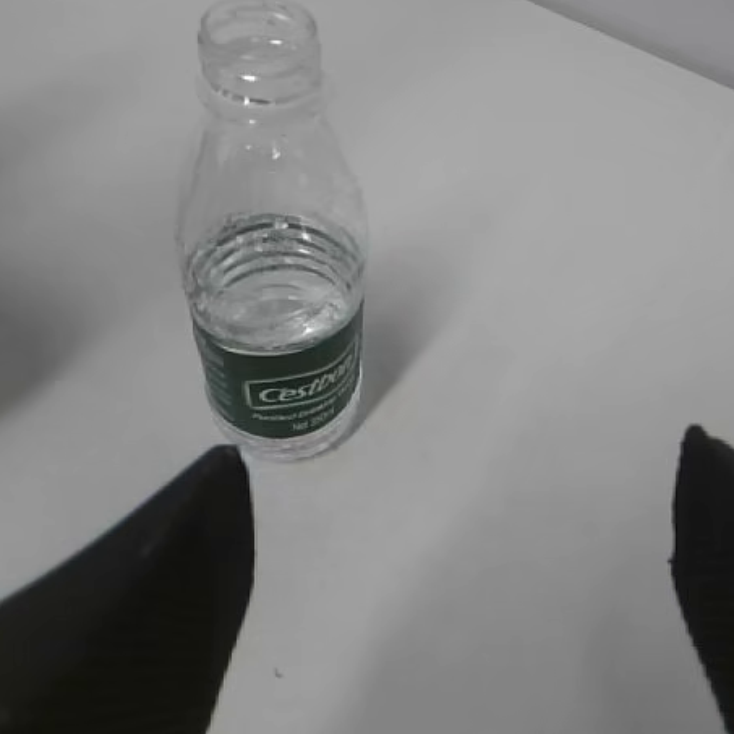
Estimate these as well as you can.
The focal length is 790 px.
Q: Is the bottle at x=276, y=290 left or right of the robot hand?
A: Left, I think.
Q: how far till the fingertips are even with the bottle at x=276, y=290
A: 12.2cm ahead.
